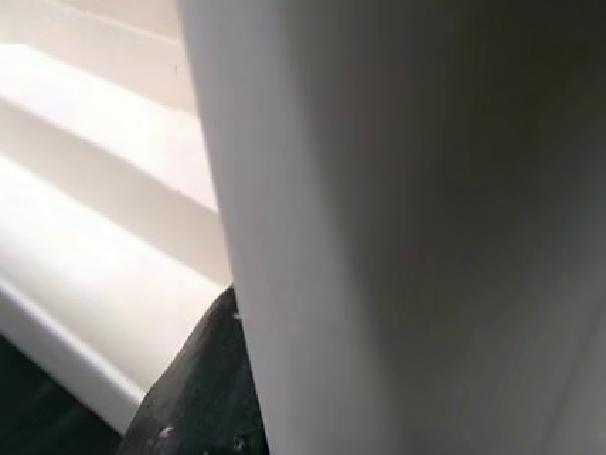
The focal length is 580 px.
Work out how far pixel (204, 369) is from the camera's viewpoint. Use inches. Format: JSON
Answer: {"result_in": 2.5}
Guess how far the spot at (470, 197) is from the lens. Use inches. Format: JSON
Answer: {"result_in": 1.8}
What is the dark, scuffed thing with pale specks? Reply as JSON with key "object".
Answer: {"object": "dark curved piece, possibly a gripper finger"}
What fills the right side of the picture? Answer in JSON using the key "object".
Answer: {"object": "blurry grey surface, very close to the camera"}
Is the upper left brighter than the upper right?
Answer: Yes, it's brighter.
